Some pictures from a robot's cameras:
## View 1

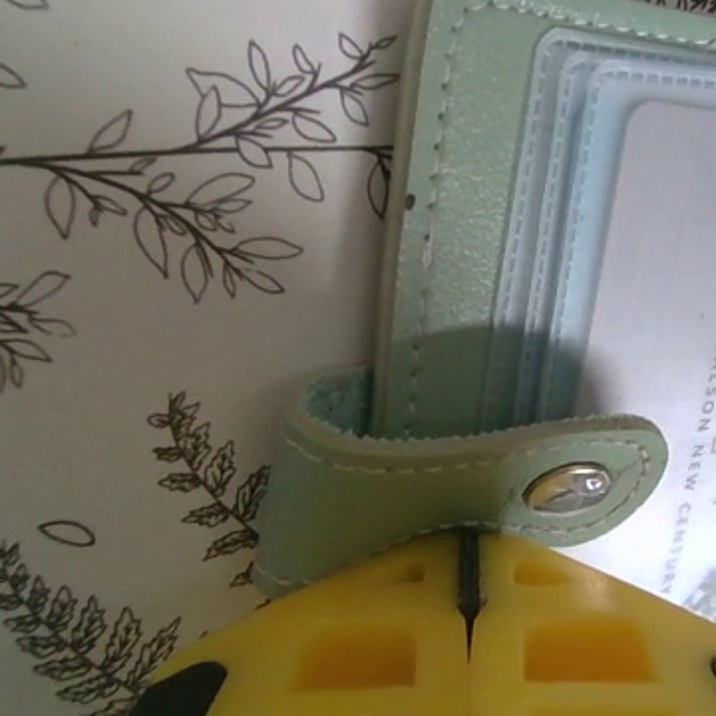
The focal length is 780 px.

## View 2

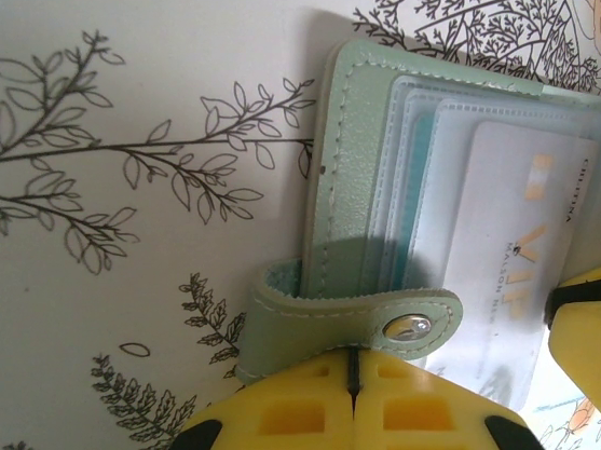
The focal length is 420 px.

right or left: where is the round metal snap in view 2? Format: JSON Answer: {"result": "right"}
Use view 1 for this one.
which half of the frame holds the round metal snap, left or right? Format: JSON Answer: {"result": "right"}
